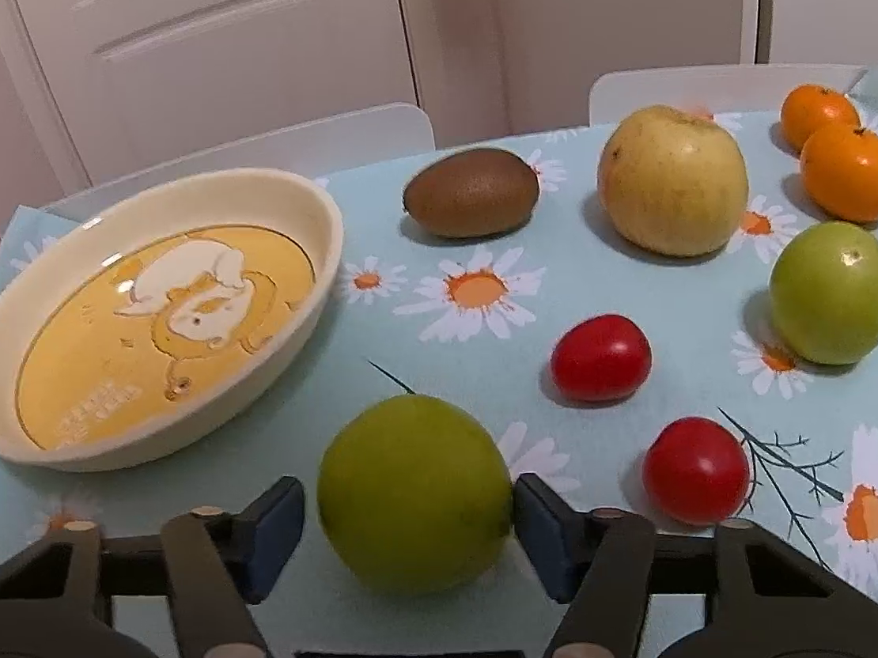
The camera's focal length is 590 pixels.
1. Turned a quarter turn clockwise, would the red fruit near [695, 472] sit above the green fruit near [414, 479] in the picture?
No.
2. If you cut out the green fruit near [414, 479] and the red fruit near [695, 472] and pasted them in a row keeping their left-to-right order, which would be leftmost, the red fruit near [695, 472] or the green fruit near [414, 479]?
The green fruit.
3. Would turning the camera right reduce the error in centring the light blue daisy cloth near [853, 458]?
Yes.
